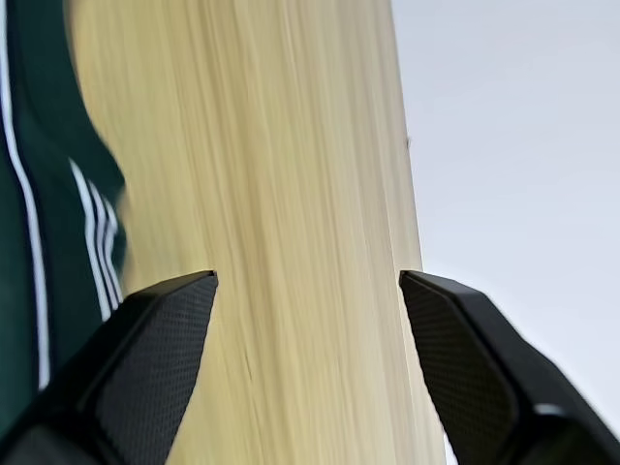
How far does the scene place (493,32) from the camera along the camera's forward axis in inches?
20.20

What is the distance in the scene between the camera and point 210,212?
0.17 metres

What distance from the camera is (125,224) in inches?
5.00

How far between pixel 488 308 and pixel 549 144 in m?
0.59

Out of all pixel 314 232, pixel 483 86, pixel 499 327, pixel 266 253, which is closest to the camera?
pixel 499 327

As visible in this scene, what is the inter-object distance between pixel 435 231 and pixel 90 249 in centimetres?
58.3

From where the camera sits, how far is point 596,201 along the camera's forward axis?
46.7cm

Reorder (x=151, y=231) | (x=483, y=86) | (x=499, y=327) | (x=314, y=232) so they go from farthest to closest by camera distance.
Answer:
(x=483, y=86), (x=314, y=232), (x=151, y=231), (x=499, y=327)

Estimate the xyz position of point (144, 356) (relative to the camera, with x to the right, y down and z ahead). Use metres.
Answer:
(-0.035, 0.022, 0.062)

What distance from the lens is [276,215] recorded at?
0.23 metres

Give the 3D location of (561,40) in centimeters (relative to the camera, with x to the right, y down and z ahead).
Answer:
(40.9, -34.3, 46.9)

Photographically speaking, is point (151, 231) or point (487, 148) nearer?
point (151, 231)

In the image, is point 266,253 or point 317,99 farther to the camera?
point 317,99

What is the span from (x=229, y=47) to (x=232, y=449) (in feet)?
0.82

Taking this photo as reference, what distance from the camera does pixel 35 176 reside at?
0.331ft

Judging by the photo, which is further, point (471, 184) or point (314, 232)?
point (471, 184)

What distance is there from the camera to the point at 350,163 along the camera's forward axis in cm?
36.5

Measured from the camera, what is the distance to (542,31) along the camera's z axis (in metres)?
0.48

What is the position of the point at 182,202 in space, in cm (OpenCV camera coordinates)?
(-6.7, -2.5, 15.4)

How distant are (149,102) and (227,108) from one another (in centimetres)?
5.7

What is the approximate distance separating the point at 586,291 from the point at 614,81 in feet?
1.09

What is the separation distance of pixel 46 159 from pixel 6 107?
0.02m

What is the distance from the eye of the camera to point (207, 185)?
0.559 feet
